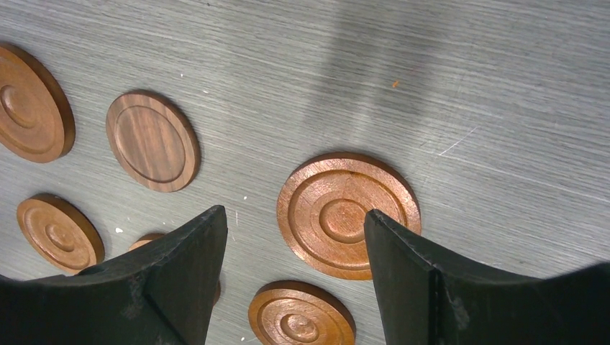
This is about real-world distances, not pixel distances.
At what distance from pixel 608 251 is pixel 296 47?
0.240 m

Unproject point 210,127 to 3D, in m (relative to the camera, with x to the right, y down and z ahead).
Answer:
(-0.071, -0.038, 0.244)

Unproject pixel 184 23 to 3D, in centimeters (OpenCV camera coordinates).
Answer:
(-8.1, -10.6, 21.3)

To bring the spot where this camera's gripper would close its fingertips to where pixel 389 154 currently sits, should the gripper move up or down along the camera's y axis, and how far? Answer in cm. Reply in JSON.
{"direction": "up", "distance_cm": 3.3}

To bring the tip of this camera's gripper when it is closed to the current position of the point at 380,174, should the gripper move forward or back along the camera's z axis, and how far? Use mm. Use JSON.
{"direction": "forward", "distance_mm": 61}

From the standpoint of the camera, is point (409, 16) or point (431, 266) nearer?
point (431, 266)

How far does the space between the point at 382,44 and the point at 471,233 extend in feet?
0.477

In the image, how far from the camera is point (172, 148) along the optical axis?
257mm

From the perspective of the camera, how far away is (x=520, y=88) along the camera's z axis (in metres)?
0.174

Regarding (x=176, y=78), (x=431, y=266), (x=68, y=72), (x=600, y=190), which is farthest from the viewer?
(x=68, y=72)

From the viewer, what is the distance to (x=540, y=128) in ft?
0.589

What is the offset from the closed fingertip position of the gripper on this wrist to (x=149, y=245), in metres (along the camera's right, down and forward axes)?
(-0.044, 0.003, -0.053)

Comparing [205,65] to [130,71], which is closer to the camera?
[205,65]

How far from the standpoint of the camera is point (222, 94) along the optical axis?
22.9 centimetres

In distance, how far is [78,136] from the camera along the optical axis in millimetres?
292

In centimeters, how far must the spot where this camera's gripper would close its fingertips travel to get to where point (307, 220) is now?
9.9

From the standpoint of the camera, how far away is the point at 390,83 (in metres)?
0.192

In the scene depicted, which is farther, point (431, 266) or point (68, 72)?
point (68, 72)

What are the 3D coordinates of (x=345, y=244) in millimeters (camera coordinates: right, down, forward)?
(35, 54, 247)

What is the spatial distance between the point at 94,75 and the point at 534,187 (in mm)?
337

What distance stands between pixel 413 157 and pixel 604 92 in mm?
102

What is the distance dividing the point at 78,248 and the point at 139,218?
10.9cm

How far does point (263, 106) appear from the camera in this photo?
0.224 meters

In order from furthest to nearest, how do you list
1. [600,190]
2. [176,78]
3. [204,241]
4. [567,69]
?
[176,78], [600,190], [567,69], [204,241]

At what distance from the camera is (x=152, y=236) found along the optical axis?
31.8cm

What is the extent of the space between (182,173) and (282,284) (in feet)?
0.447

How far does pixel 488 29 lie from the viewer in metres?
0.166
